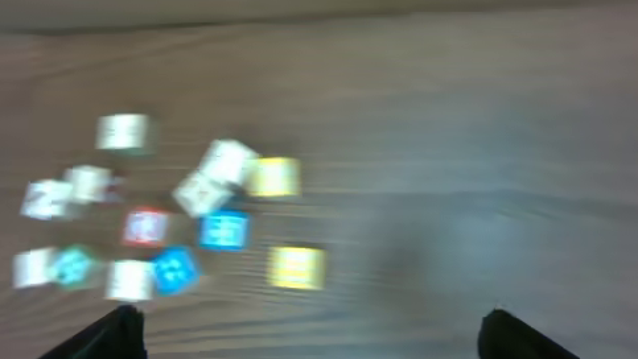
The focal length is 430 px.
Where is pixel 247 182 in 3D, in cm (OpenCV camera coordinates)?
(-6.2, 0.3, 37.4)

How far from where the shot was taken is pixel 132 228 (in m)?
0.361

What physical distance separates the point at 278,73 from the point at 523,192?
23.0cm

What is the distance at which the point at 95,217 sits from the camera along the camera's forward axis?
0.407m

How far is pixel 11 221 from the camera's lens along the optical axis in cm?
42.8

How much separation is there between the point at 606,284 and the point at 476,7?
0.240 m

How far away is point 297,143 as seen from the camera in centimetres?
37.3

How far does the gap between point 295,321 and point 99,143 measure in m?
0.258

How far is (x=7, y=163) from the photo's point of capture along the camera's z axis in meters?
0.443

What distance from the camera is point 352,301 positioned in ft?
1.112

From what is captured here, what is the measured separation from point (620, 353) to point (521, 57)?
22.8 cm

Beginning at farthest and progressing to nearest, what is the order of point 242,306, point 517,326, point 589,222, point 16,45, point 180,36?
1. point 16,45
2. point 180,36
3. point 242,306
4. point 589,222
5. point 517,326

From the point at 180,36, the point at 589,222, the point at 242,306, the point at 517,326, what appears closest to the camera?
the point at 517,326

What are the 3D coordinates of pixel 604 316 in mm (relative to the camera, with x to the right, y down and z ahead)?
(201, 96, 298)

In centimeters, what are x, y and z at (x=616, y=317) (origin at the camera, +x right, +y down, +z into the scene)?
(20.8, 9.6, 29.6)

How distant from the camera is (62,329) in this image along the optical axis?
1.291 ft

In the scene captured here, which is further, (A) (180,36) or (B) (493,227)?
(A) (180,36)

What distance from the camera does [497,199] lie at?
1.074 feet

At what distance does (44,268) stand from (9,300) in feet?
0.257

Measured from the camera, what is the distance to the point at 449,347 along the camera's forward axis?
1.040 ft

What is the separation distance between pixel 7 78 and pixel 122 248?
9.68 inches

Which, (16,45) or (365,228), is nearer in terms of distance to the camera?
(365,228)

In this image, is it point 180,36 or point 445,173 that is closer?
point 445,173
